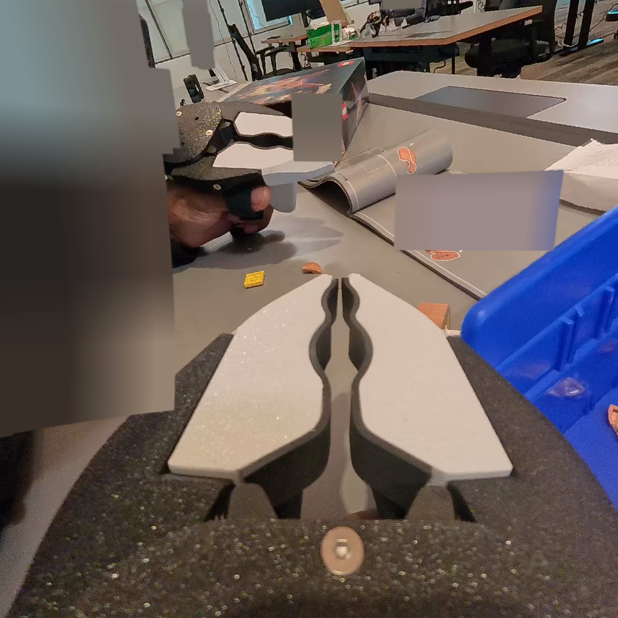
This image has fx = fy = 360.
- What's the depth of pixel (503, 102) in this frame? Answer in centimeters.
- 51.2 centimeters or so.
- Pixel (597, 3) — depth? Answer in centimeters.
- Roughly 445.0 centimeters from the viewpoint.
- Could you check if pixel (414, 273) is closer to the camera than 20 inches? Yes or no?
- yes
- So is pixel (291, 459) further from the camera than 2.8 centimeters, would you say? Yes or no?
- yes
